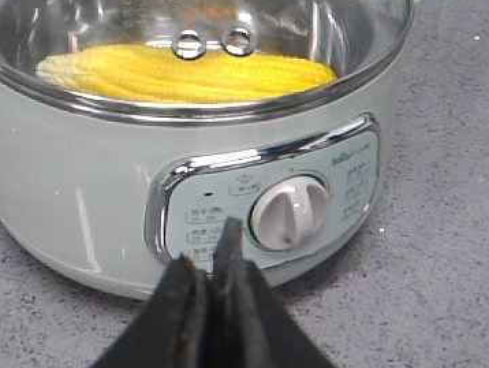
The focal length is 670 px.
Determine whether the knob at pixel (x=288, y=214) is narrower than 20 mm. nope
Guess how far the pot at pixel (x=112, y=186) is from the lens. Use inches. 11.5 in
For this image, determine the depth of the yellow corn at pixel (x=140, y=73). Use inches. 15.1 in
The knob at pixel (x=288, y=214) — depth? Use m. 0.297 m
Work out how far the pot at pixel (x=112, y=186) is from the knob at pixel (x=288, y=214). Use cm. 7.9 cm
